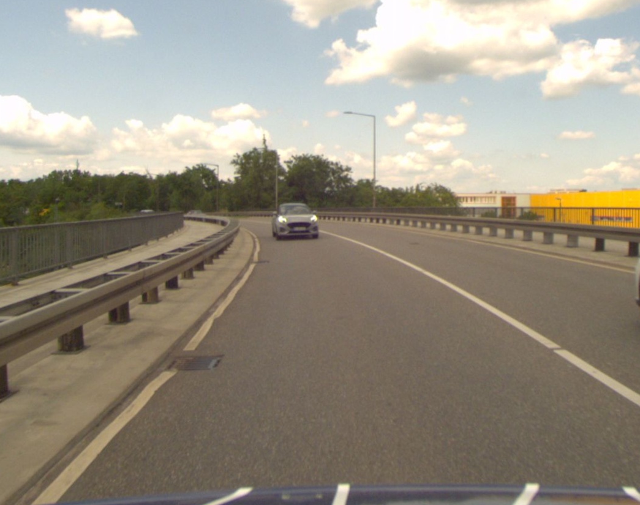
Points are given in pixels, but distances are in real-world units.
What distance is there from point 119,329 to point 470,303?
5041mm

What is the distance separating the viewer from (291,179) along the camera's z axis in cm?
7797

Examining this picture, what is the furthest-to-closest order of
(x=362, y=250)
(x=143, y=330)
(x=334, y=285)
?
(x=362, y=250) → (x=334, y=285) → (x=143, y=330)

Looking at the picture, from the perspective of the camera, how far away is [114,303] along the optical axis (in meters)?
5.93

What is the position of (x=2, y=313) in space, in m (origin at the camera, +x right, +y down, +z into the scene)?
(-4.49, 0.85, 8.25)

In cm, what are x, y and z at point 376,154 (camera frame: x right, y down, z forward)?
(467, -797, 4469)

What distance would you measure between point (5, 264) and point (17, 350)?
626cm

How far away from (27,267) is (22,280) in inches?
10.7

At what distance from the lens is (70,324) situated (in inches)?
195

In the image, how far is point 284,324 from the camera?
778 centimetres

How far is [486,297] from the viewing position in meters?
9.08

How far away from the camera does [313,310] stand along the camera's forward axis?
8.70 m

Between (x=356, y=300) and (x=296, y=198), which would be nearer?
(x=356, y=300)

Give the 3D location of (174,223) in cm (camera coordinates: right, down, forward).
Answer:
(-656, -133, 2577)

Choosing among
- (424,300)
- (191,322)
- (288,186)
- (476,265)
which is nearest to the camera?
(191,322)

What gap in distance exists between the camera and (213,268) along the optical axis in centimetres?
1352

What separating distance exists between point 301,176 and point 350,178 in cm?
669

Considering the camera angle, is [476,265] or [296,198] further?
[296,198]

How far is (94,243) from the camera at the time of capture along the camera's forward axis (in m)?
13.7

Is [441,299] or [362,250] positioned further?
[362,250]

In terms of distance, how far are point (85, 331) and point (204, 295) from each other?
466 cm

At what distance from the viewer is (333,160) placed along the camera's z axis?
75.6m

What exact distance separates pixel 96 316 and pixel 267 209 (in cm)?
6953
